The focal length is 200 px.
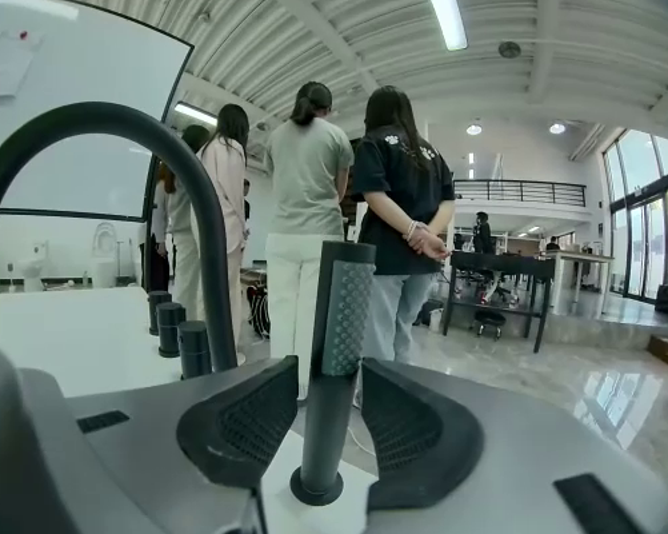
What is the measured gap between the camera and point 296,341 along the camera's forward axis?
0.86 m

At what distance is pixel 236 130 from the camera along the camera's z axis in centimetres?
87.4

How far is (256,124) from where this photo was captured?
8.111 feet

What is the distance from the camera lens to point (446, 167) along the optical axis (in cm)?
72.9

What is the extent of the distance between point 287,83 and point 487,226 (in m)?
3.18

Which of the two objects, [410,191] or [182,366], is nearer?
[182,366]

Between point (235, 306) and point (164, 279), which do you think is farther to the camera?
point (164, 279)

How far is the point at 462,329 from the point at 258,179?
4594mm

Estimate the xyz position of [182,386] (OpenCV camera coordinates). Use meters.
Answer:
(-0.059, 0.047, 0.060)

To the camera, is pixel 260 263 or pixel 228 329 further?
pixel 260 263

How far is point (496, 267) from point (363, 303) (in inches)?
79.33

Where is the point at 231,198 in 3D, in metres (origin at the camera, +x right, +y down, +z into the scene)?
(-0.504, -0.338, 0.886)

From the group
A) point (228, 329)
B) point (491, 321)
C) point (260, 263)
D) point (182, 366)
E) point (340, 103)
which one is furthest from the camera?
point (260, 263)

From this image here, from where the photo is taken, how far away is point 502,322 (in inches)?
64.11

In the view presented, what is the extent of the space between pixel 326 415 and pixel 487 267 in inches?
79.51

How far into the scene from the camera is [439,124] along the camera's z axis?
2.14m

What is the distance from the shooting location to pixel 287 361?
0.10 metres

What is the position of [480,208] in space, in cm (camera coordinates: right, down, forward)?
(430.7, -167.5, 502.9)

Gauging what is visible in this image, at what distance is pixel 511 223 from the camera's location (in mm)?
4492

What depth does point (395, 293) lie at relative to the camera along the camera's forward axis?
0.73 meters

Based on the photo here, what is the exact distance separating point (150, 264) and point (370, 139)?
3.190 ft

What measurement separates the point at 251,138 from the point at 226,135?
2829 millimetres

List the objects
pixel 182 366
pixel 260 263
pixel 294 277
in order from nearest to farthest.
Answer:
pixel 182 366 → pixel 294 277 → pixel 260 263
